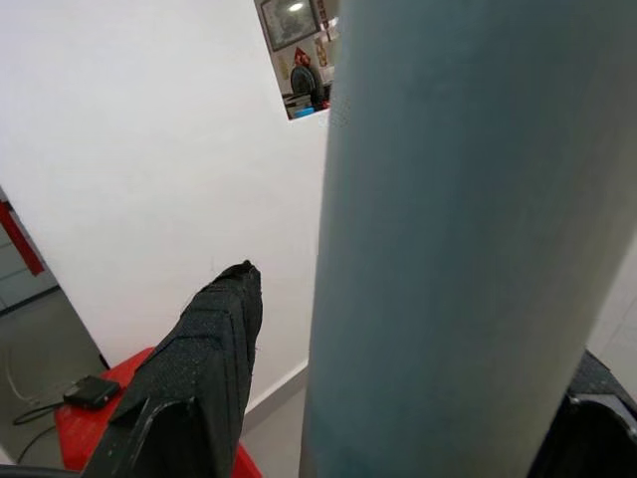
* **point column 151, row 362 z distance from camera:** 6.8 centimetres
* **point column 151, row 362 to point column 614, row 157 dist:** 7.2 centimetres
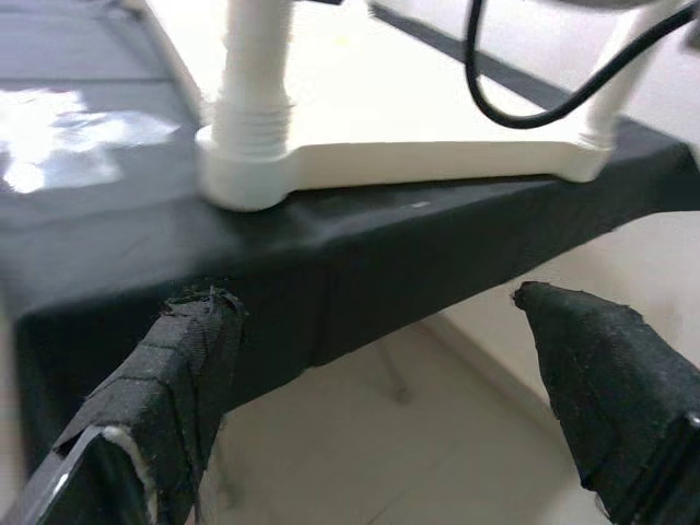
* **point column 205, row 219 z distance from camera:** 24.3 centimetres
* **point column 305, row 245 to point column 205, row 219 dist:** 5.7 centimetres
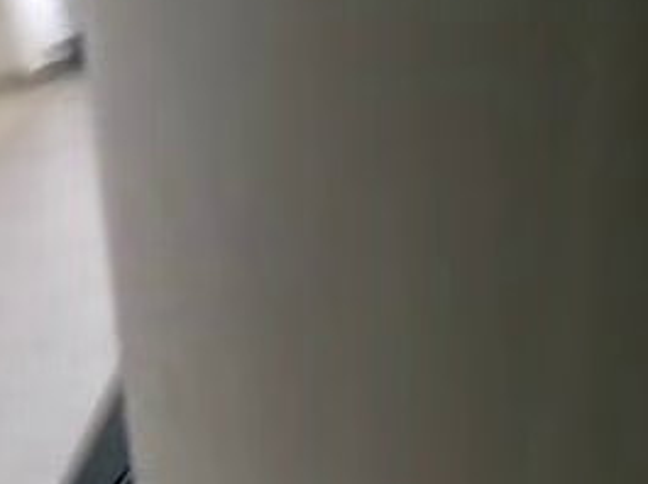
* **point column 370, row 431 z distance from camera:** 4.2 centimetres
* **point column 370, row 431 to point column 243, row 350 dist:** 0.7 centimetres
